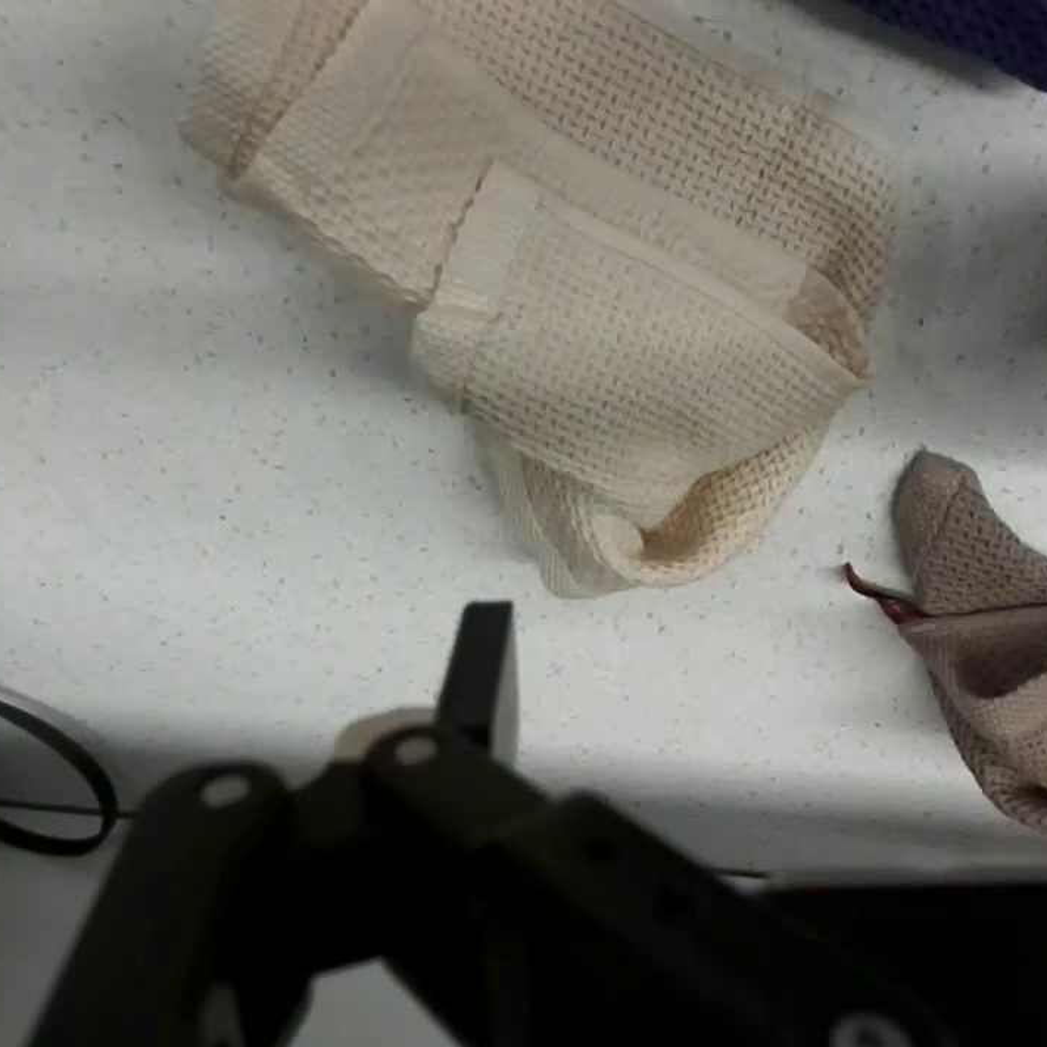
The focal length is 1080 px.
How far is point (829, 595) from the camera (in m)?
0.44
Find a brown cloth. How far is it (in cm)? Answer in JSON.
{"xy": [1002, 630], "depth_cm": 41.1}
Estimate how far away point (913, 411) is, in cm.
38.1
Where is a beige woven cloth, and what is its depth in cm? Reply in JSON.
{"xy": [583, 189], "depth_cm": 32.3}
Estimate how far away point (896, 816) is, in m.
0.52
